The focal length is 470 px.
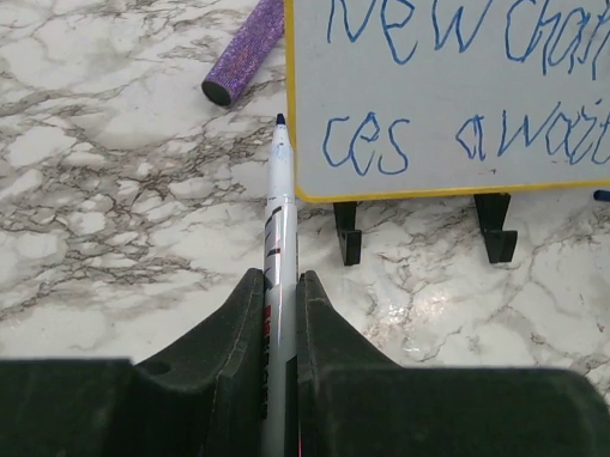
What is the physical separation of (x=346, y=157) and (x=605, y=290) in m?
0.299

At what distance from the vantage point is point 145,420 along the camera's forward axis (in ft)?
0.143

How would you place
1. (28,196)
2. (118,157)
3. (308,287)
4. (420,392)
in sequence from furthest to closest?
(118,157), (28,196), (308,287), (420,392)

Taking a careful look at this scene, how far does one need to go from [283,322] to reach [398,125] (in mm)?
261

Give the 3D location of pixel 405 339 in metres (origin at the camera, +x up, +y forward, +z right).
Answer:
(-0.093, 0.397, 0.085)

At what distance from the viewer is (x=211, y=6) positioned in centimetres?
54.8

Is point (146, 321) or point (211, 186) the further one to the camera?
point (211, 186)

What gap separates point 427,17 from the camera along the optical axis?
313mm

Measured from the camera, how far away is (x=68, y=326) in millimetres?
358

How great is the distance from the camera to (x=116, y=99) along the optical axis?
464 millimetres

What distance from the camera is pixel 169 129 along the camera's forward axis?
457mm

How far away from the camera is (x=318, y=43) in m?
0.314

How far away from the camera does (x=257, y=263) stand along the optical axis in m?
0.407

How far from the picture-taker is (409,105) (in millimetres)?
343

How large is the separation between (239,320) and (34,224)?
0.360 metres

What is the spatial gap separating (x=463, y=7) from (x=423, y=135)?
3.59 inches

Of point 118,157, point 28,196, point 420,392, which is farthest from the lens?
point 118,157

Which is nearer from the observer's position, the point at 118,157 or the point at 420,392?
the point at 420,392

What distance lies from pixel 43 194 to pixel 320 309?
37.8 cm

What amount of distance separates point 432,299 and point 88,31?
0.452 meters

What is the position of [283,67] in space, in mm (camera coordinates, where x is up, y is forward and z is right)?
(180, 520, -24)

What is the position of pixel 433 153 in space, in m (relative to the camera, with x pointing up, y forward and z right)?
(0.058, 0.365, 0.100)

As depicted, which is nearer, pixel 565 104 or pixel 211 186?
pixel 565 104
